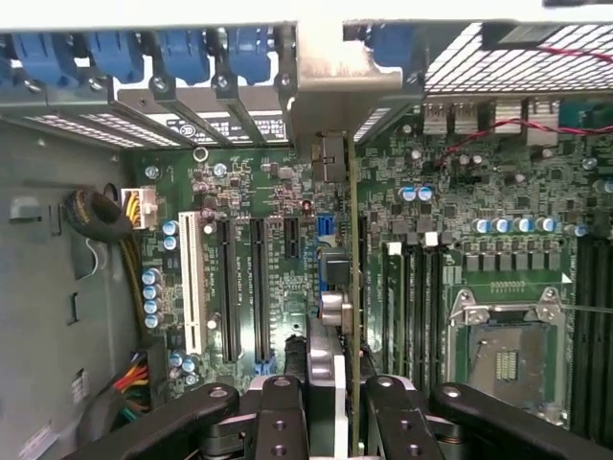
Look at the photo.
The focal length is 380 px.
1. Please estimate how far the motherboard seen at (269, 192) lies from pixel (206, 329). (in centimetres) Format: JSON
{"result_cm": 9.4}
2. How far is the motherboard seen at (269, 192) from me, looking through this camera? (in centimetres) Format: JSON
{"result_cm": 23.2}
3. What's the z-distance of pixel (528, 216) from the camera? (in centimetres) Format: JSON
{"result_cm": 23.5}
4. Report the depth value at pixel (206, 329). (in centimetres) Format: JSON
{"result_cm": 23.6}
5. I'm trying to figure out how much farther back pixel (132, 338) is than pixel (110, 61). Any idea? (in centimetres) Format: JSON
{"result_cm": 12.5}
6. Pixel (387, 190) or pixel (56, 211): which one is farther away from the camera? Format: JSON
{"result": "pixel (387, 190)"}
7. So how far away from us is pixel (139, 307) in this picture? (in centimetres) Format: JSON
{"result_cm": 23.5}
